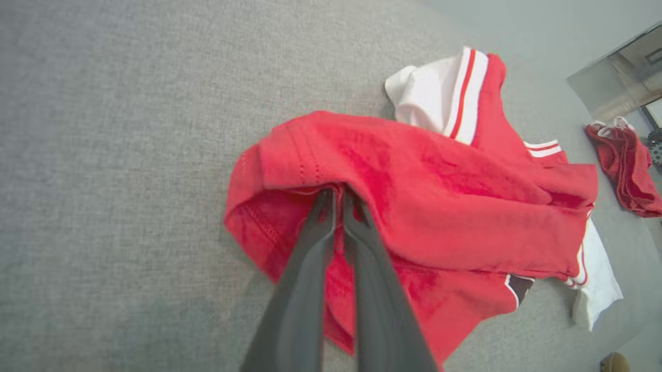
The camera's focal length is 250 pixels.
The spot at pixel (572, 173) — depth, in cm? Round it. 21
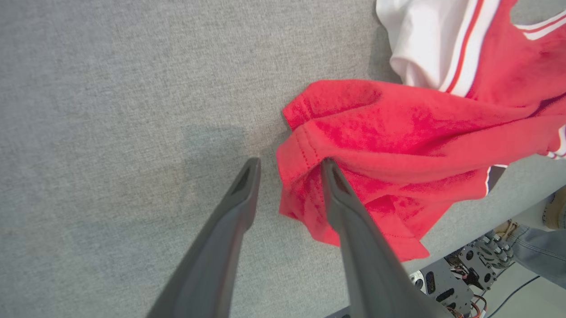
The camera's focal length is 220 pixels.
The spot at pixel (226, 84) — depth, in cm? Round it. 15
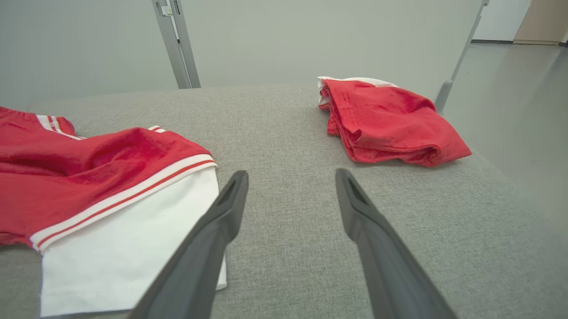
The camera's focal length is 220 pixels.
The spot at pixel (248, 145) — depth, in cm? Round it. 27
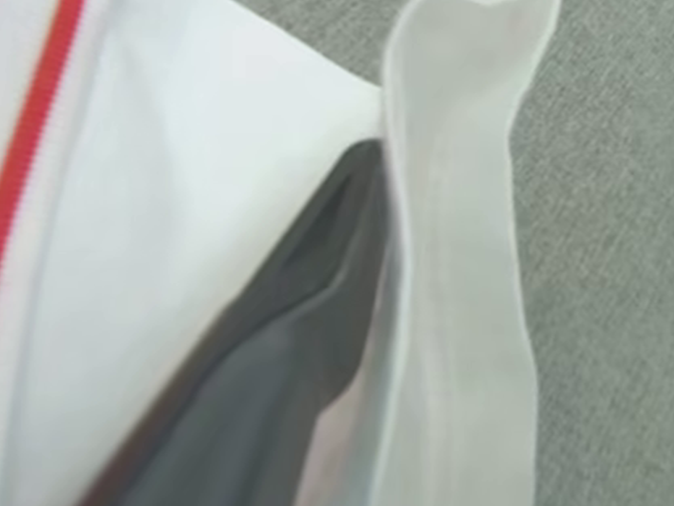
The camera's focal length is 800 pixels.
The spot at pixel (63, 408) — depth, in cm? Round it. 13
